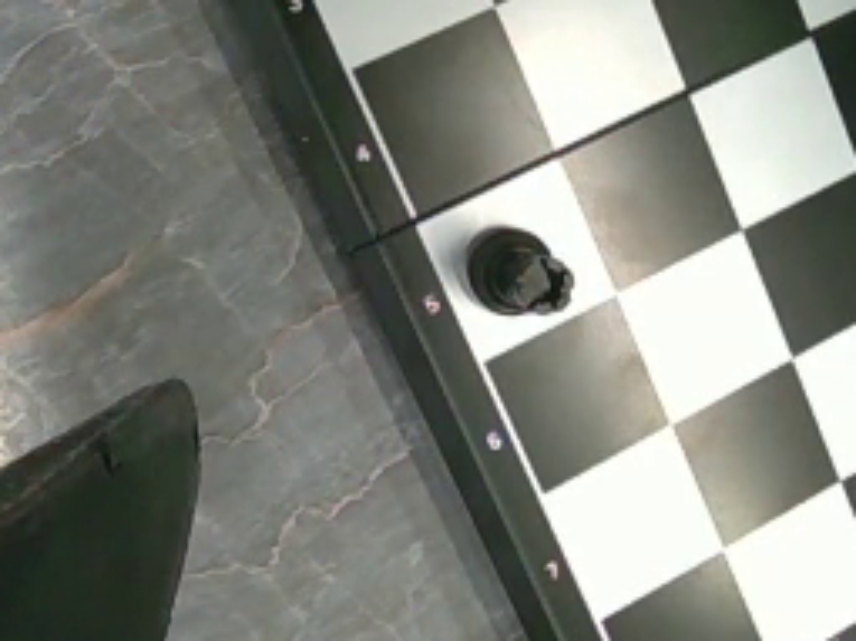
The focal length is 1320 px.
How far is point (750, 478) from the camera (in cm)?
29.0
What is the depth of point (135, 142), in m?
0.26
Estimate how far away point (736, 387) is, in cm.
28.7
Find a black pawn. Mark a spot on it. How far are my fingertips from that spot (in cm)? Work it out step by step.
Where the fingertips would meet: pixel (537, 410), depth ≈ 14.9 cm
Black pawn: pixel (521, 273), depth ≈ 26.1 cm
Ahead = object depth - fingertip depth = 26.1 - 14.9 = 11.2 cm
Right of the fingertips ≈ -0.5 cm
Down from the fingertips ≈ -1.2 cm
Straight-line distance = √(ahead² + right² + down²) = √(11.2² + (-0.5)² + (-1.2)²) = 11.3 cm
